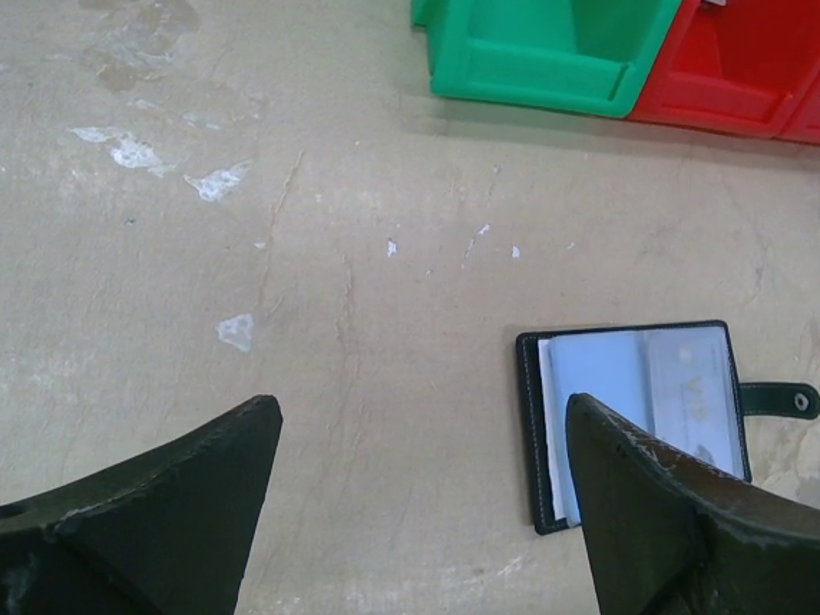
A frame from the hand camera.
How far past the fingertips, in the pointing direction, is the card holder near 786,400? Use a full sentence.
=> Moving straight along its axis, the tool tip reaches the level of the card holder near 786,400 after 10 cm.
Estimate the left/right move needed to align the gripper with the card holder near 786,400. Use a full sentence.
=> The side offset from the fingertips to the card holder near 786,400 works out to 21 cm right.
